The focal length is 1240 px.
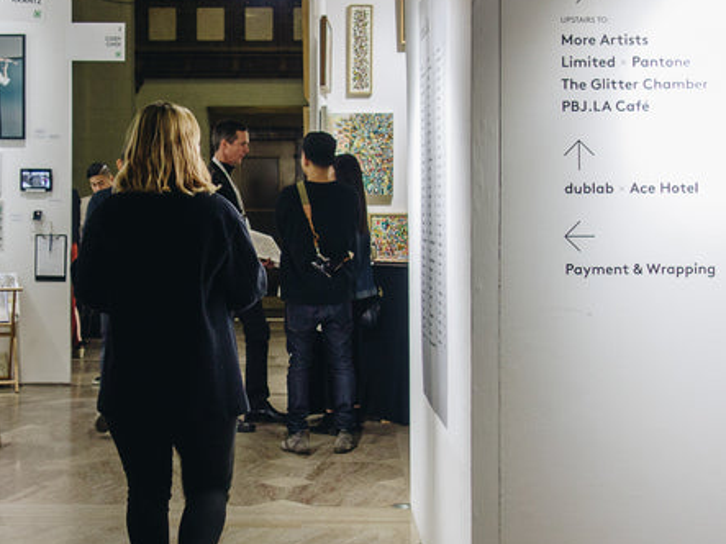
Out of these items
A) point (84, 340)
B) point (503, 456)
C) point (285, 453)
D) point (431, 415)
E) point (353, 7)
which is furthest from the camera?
point (84, 340)

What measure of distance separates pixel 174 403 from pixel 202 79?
12721mm

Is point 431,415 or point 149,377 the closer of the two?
point 149,377

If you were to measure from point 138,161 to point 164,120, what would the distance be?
0.46 ft

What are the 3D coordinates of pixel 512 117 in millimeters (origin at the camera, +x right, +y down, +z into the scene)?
(362, -383, 3168)

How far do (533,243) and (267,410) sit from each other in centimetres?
472

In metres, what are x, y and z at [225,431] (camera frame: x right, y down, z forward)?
(-0.41, 0.47, 3.64)

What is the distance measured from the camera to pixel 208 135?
51.6 ft

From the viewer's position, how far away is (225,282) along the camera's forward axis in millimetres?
3610

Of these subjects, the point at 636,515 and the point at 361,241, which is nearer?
the point at 636,515

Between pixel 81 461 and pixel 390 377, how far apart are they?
217 centimetres

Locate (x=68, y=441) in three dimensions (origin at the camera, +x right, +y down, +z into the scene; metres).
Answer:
(-1.67, 0.96, 6.89)

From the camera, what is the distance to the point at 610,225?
3.22 metres

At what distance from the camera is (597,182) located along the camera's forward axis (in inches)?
126

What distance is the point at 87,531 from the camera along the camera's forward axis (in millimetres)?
4906

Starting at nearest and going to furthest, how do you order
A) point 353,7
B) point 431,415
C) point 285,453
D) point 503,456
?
point 503,456 → point 431,415 → point 285,453 → point 353,7

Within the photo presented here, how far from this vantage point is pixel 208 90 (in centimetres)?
1586

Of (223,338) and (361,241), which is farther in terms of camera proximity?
(361,241)

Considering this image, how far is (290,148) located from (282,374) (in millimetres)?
7151

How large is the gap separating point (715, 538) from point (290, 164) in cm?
1336

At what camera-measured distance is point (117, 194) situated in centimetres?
359

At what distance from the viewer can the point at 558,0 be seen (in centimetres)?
319

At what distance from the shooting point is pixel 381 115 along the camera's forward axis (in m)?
8.51
